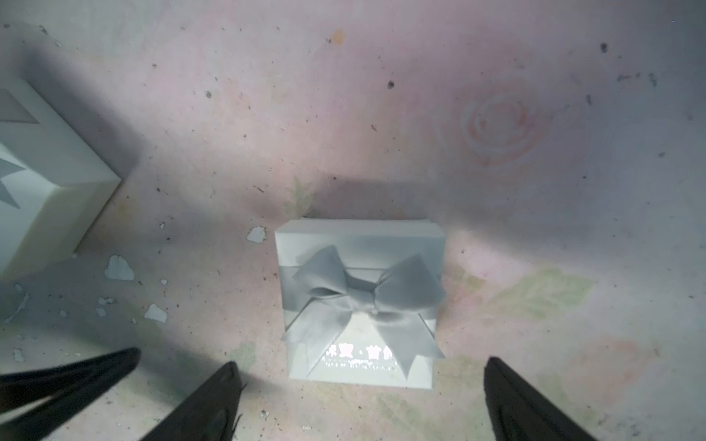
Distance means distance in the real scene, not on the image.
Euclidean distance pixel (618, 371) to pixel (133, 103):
0.316 m
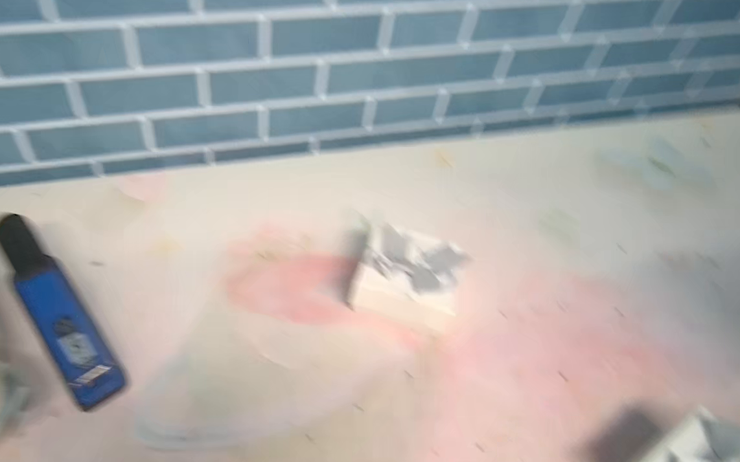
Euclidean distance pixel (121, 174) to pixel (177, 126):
0.076 m
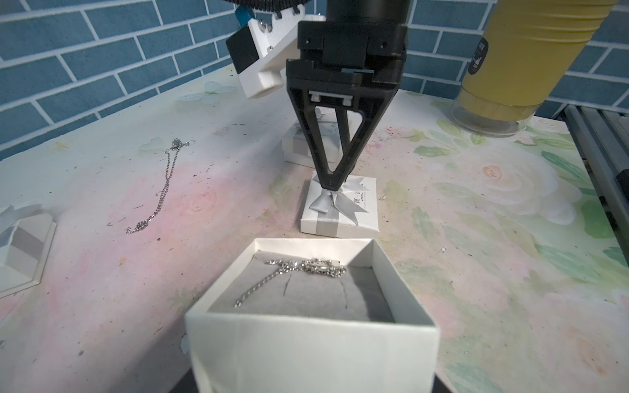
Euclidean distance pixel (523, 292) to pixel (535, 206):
0.121 m
